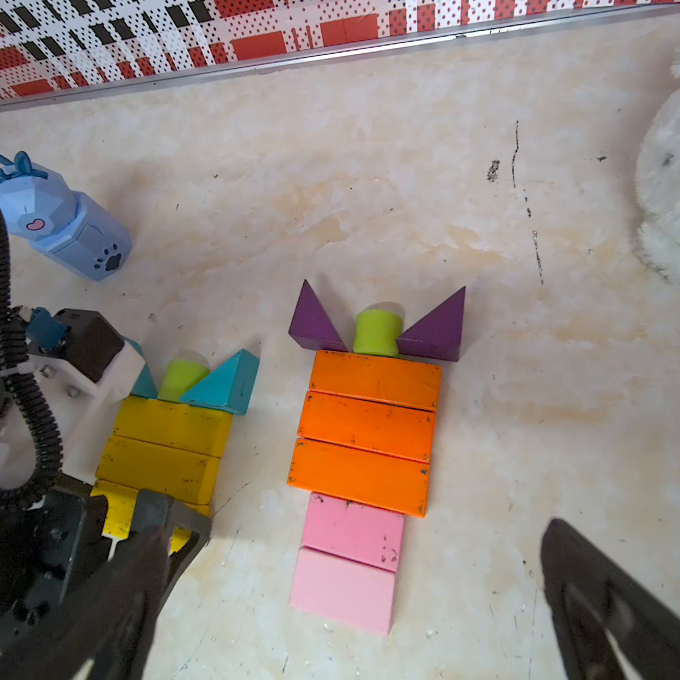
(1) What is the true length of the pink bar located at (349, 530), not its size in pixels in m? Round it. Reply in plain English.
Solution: The overall length of the pink bar located at (349, 530) works out to 0.06 m.
